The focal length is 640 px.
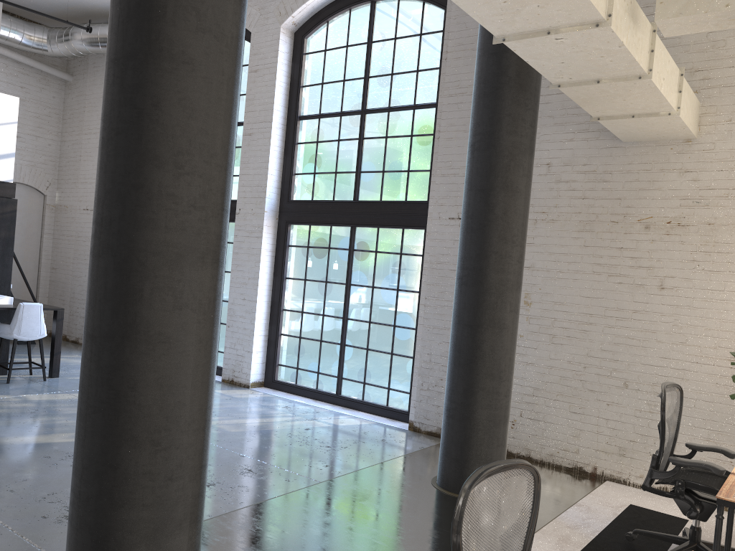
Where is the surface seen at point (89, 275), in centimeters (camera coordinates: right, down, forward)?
(-108, -4, 247)

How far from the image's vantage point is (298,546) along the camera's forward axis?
12.3 ft

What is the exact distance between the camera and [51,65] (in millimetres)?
11170

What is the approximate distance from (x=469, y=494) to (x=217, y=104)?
1.69m

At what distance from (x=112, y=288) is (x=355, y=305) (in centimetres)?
545

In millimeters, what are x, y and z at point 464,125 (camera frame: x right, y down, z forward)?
(1002, -1663, 6608)

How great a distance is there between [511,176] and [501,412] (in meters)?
1.81

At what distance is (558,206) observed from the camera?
19.6ft

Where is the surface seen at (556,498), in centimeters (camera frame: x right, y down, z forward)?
(150, 169, 504)

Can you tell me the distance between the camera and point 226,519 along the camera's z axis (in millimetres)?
4060

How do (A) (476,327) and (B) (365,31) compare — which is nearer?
(A) (476,327)

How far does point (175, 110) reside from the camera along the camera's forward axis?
236 cm

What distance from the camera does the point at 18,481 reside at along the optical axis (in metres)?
4.38

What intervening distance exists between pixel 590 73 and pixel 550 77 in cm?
25

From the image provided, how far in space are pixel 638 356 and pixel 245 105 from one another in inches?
232

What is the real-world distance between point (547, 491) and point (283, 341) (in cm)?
427

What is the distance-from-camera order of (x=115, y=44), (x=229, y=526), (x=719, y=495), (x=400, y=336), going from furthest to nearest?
1. (x=400, y=336)
2. (x=229, y=526)
3. (x=719, y=495)
4. (x=115, y=44)

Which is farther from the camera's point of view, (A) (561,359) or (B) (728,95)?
(A) (561,359)

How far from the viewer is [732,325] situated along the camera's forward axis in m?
5.11

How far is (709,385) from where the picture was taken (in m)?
5.19

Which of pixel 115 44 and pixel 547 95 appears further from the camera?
pixel 547 95

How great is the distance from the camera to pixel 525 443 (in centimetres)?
608

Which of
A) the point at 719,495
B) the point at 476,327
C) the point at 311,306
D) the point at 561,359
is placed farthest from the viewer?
the point at 311,306
